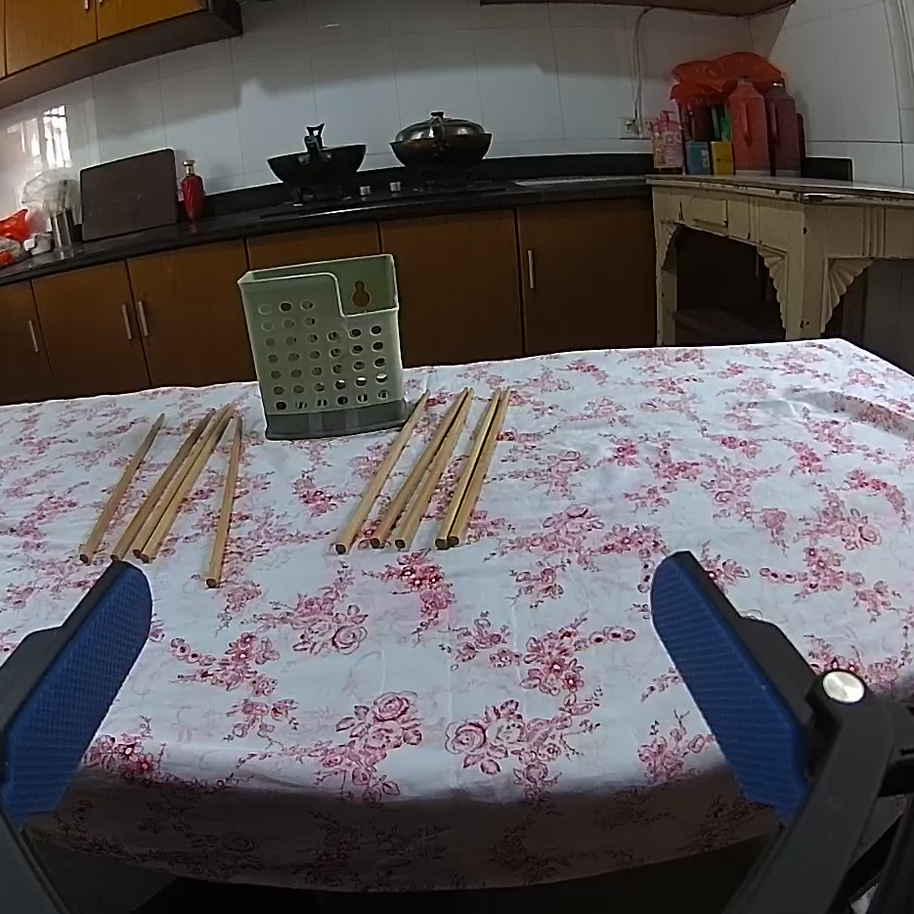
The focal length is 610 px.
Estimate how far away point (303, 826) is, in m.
0.208
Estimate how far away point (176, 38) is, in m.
1.785
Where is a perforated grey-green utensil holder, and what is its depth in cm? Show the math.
Location: (319, 322)
Edges: (254, 358), (398, 339)
Size in pixels = √((398 - 254)² + (358 - 339)²) = 145 px
Physical size ≈ 12.4 cm
Distance = focal length × physical size / size in pixels = 610 × 12.4 / 145 = 52.2 cm
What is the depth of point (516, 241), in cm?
162.6
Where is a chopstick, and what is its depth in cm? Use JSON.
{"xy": [102, 524], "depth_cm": 40.5}
